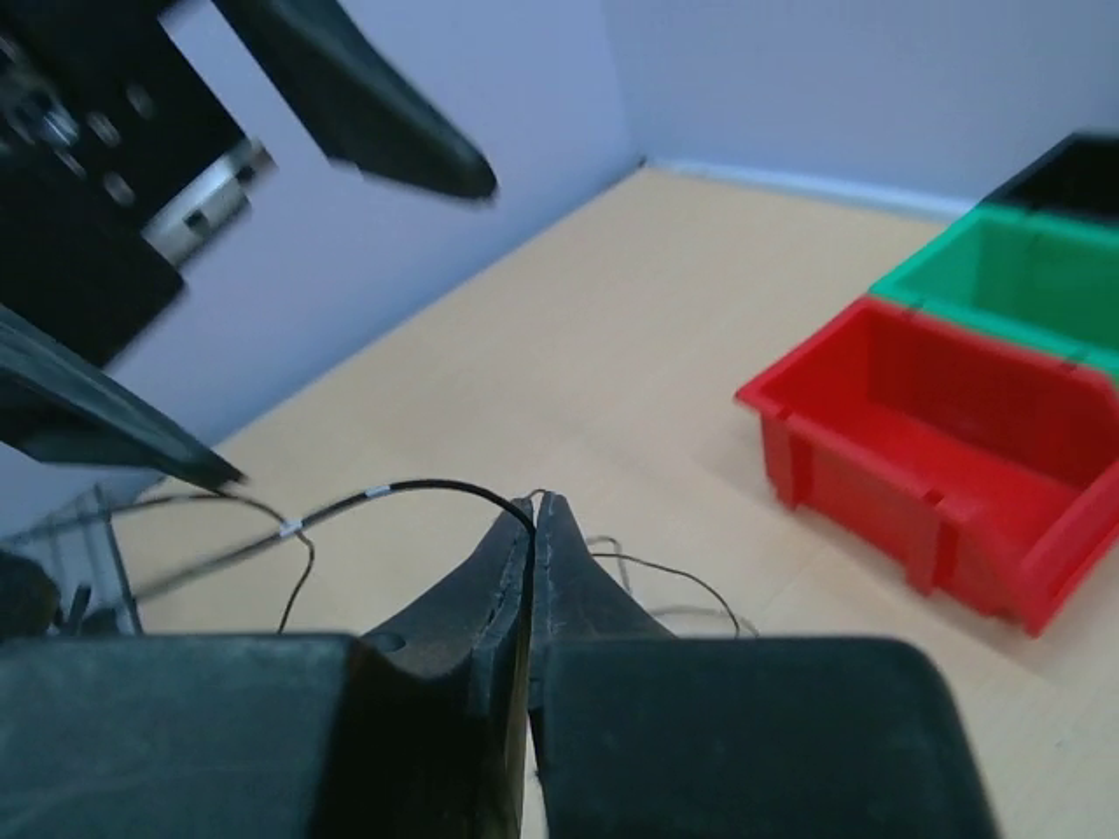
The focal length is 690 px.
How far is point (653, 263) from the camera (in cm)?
68.7
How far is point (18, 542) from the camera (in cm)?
64.4
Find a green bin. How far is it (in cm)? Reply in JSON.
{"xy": [1023, 278], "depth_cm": 46.0}
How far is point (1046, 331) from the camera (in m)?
0.467
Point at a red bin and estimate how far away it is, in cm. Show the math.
Location: (957, 446)
Endpoints: (892, 557), (976, 336)
Span in pixels = sqrt((976 - 892)**2 + (557 - 336)**2) = 236 px
True span ~ 13.0 cm
Distance = focal length * true span / span in pixels = 690 * 13.0 / 236 = 38.0 cm
